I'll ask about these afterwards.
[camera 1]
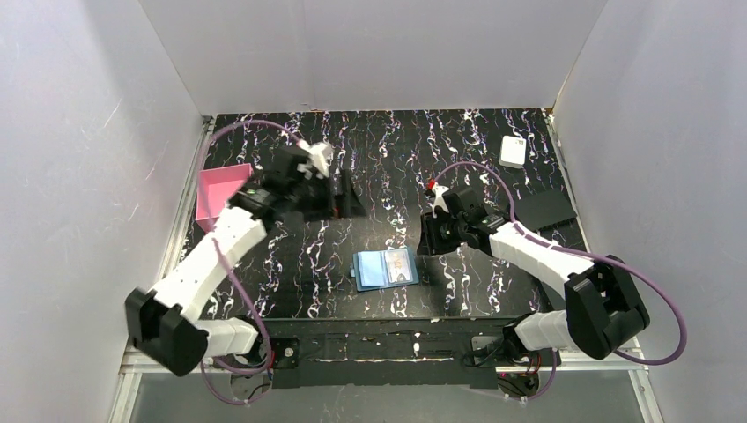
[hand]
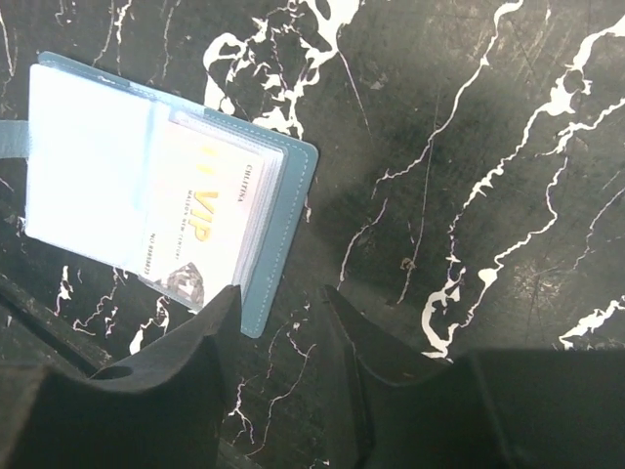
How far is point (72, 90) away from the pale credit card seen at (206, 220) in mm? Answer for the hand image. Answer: 91 mm.
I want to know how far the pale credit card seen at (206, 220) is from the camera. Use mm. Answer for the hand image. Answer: 204 mm.
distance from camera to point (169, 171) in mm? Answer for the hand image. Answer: 203 mm.
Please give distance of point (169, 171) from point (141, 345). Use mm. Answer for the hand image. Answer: 121 mm.
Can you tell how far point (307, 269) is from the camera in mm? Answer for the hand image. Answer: 204 mm.
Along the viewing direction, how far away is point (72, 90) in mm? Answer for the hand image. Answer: 198 mm.
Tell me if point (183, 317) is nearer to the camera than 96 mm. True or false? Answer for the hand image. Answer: False.
